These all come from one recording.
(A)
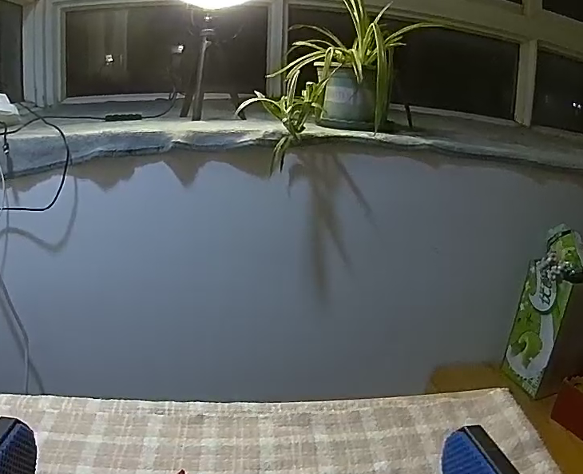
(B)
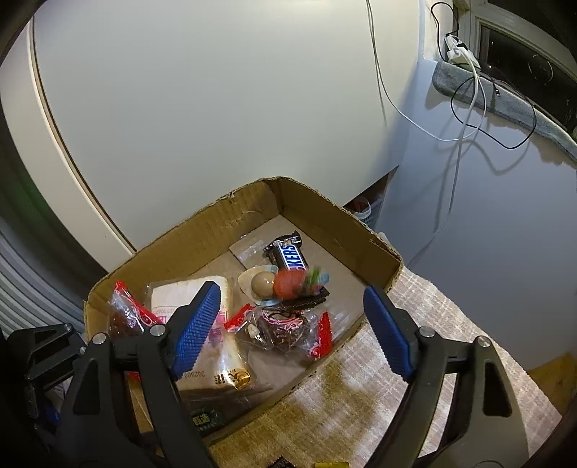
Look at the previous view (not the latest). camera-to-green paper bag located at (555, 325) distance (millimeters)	828
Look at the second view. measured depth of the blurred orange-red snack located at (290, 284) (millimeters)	177
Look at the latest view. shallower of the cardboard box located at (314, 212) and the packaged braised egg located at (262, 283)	packaged braised egg
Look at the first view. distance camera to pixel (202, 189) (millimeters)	772
